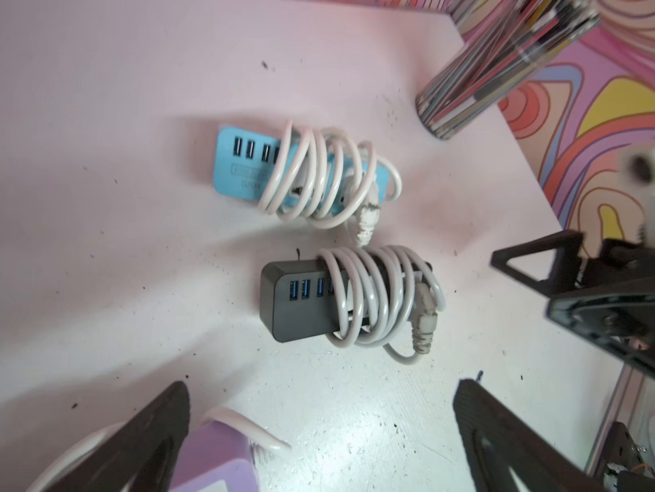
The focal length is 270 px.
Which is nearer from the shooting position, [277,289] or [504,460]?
[504,460]

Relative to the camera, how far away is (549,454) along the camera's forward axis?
0.209 feet

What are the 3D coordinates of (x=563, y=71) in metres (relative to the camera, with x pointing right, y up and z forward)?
(0.433, 0.300, 0.511)

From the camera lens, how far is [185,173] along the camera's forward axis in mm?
232

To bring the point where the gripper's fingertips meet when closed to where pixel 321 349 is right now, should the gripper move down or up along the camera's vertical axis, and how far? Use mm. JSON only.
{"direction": "down", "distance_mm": 38}

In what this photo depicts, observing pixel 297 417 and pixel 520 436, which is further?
pixel 297 417

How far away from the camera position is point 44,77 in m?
0.203

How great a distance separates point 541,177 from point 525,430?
0.681 metres

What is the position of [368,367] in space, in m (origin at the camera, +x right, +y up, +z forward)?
(0.039, -0.110, 0.268)

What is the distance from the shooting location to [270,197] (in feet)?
0.707

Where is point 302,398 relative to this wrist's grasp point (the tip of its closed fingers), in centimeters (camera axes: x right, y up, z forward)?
(-1.9, -7.0, 13.6)

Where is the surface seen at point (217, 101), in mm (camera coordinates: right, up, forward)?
(-108, 132, 265)

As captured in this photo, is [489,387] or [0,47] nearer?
[0,47]

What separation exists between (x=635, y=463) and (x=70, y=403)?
2.227 ft

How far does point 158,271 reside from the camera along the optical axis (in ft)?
0.673

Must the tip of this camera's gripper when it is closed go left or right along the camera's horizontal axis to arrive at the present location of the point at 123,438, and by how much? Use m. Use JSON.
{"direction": "left", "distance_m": 0.049}

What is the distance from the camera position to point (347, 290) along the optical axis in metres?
0.212

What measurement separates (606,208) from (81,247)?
0.774 m

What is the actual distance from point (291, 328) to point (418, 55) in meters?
0.488

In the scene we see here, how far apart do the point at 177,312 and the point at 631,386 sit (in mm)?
729

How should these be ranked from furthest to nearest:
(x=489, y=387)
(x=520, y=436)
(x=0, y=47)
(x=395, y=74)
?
(x=395, y=74), (x=489, y=387), (x=0, y=47), (x=520, y=436)

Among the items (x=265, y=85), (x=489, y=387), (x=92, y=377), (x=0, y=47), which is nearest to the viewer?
(x=92, y=377)

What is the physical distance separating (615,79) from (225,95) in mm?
624

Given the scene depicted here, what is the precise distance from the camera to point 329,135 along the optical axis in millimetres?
232

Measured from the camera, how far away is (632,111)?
0.460 meters

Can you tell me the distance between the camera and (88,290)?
0.184 meters

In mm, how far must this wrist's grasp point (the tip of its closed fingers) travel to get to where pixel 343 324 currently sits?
110
